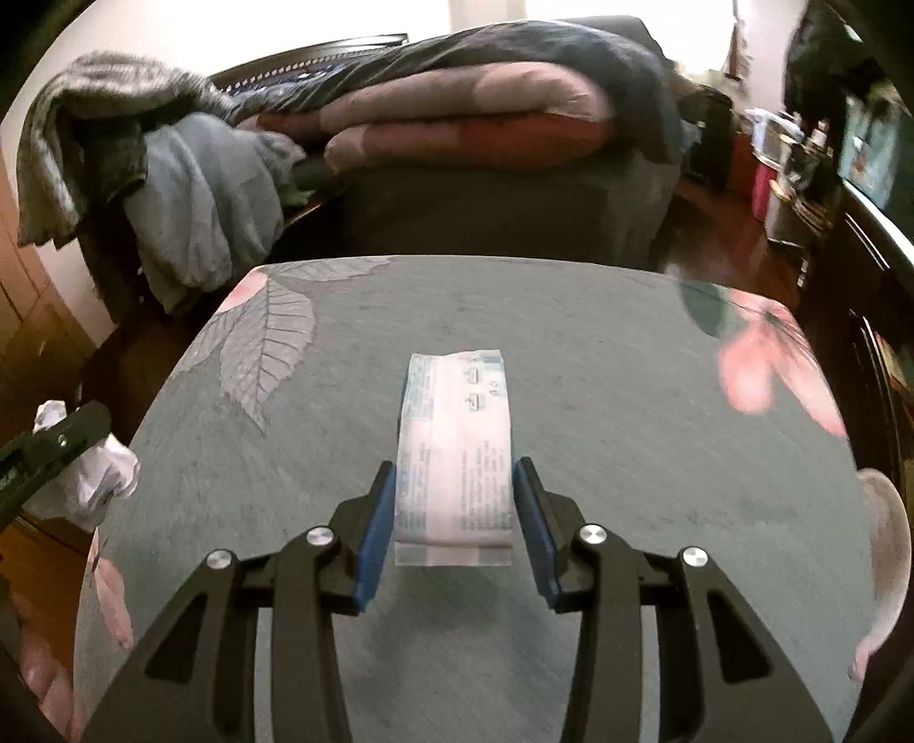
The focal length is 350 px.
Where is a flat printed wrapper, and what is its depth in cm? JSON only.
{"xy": [455, 452], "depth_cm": 12.0}
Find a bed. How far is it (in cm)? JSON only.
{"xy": [486, 132], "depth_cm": 40.1}
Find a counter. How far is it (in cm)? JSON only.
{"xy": [600, 355], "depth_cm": 20.8}
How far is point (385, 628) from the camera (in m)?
0.12
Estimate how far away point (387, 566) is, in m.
0.14
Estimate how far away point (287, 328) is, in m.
0.26
